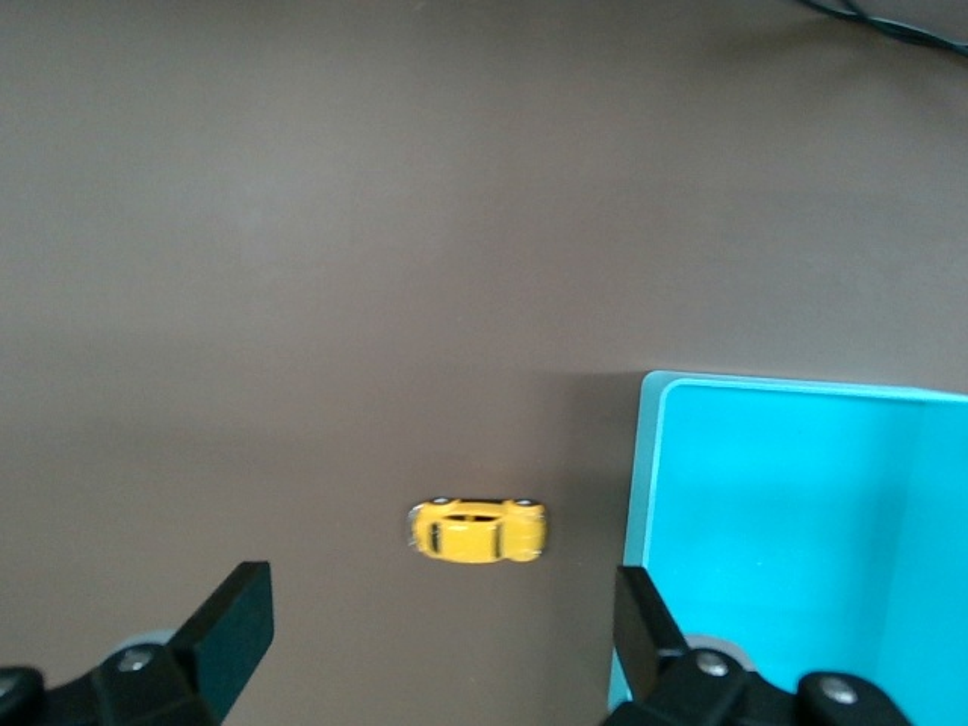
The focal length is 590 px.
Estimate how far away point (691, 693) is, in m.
0.097
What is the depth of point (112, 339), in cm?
48.5
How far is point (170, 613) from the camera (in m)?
0.514
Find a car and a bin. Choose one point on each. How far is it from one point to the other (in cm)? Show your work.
Car: at (478, 533), depth ~ 46.3 cm
Bin: at (803, 513), depth ~ 47.6 cm
Gap in the image plane ~ 26.6 cm
Depth gap = 47.6 - 46.3 = 1.3 cm
Total distance = sqrt(gap in the image plane**2 + depth gap**2) = sqrt(26.6**2 + 1.3**2) = 26.6 cm
